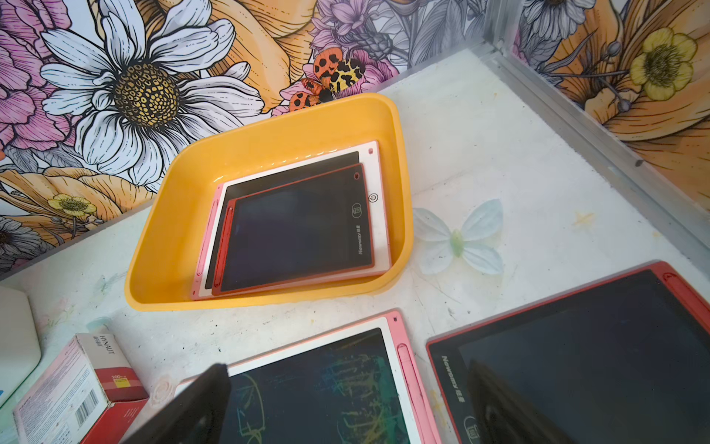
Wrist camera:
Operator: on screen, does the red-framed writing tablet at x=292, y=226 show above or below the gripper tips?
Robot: above
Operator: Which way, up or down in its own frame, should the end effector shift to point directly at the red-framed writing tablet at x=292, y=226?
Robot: down
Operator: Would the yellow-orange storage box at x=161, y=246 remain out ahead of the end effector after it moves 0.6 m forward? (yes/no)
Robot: no
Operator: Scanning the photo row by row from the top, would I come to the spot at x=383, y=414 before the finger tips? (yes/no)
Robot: no
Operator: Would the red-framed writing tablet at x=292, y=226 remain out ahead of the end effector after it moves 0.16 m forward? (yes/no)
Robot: yes
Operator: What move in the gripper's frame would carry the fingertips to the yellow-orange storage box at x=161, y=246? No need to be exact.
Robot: 0.27 m left, 0.09 m down and 0.24 m forward
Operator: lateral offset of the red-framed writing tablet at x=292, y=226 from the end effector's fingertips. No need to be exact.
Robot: 0.08 m left
